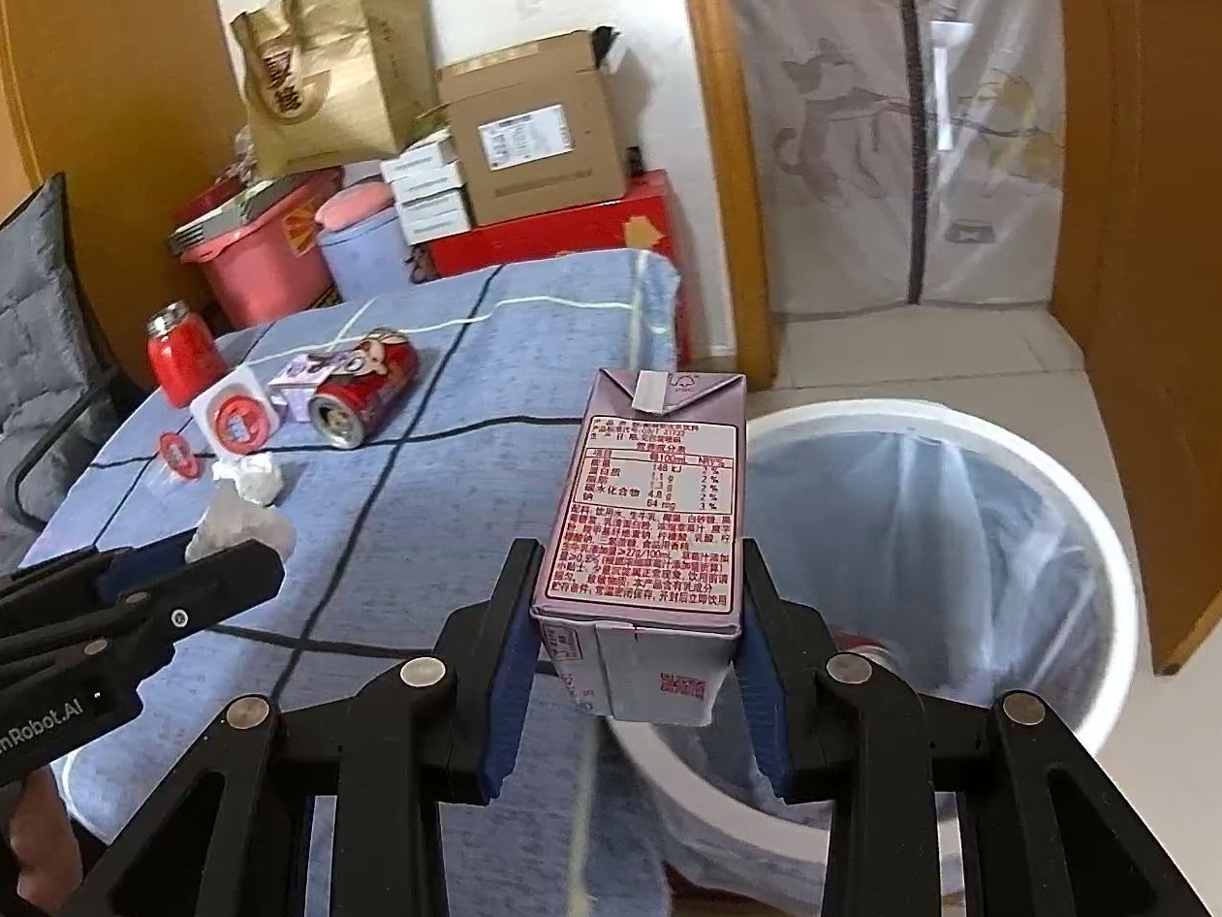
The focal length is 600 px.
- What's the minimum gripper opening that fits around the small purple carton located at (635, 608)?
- 0.035 m
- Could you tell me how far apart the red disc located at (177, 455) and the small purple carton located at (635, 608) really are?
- 0.471 m
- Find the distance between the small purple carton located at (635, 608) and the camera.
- 0.096 m
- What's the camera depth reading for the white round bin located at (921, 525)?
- 0.312 m
